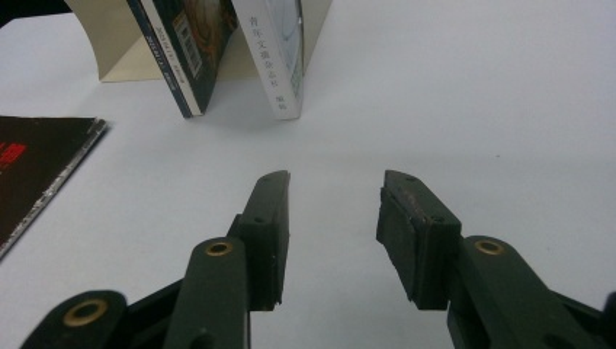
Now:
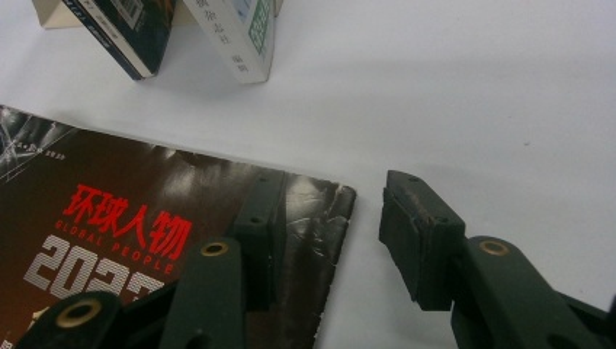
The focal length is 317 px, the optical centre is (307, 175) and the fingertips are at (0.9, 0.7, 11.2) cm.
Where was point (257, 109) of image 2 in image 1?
[288, 141]
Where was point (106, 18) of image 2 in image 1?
[181, 67]
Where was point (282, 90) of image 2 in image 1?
[310, 126]
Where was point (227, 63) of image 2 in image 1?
[271, 101]
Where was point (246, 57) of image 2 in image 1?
[287, 97]
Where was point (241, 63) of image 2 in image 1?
[282, 102]
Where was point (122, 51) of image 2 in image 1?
[184, 94]
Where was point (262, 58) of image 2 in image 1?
[296, 100]
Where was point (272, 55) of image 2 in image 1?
[302, 100]
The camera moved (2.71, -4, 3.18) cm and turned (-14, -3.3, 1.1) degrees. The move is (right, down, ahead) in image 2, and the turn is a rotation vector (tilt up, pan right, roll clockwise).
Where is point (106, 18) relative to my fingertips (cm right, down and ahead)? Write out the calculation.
Match in image 1: (181, 67)
Lens distortion: small
Without the rotation = (181, 67) rotated by (14, 3.3, -1.1) degrees = (185, -23)
Parallax in x = 185 - 106 = 79 px
Pixels from centre = 185 - 307 = -122 px
Depth = (focal length * move right - pixels from centre * move ahead) / parallax = (317 * 2.71 - (-122) * 3.18) / 79 = (859.07 - (-387.96)) / 79 = 1247.03 / 79 = 15.8 cm
Right of the camera = (x - centre x) * depth / focal length = (106 - 307) * 15.8 / 317 = -10.0 cm
Down from the camera = (y - centre y) * depth / focal length = (18 - 175) * 15.8 / 317 = -7.8 cm
From the fingertips = (right, down, depth) - fingertips = (-10.0, -7.8, 15.8) - (0.9, 0.7, 11.2) = (-10.9, -8.5, 4.6) cm
Between the fingers? no
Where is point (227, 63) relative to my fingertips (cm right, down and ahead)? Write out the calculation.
Match in image 1: (271, 101)
Lens distortion: small
Without the rotation = (271, 101) rotated by (14, 3.3, -1.1) degrees = (285, 14)
Parallax in x = 285 - 227 = 58 px
Pixels from centre = 285 - 307 = -22 px
Depth = (focal length * move right - pixels from centre * move ahead) / parallax = (317 * 2.71 - (-22) * 3.18) / 58 = (859.07 - (-69.96)) / 58 = 929.03 / 58 = 16.0 cm
Right of the camera = (x - centre x) * depth / focal length = (227 - 307) * 16.0 / 317 = -4.0 cm
Down from the camera = (y - centre y) * depth / focal length = (63 - 175) * 16.0 / 317 = -5.7 cm
From the fingertips = (right, down, depth) - fingertips = (-4.0, -5.7, 16.0) - (0.9, 0.7, 11.2) = (-4.9, -6.4, 4.8) cm
Between the fingers? no
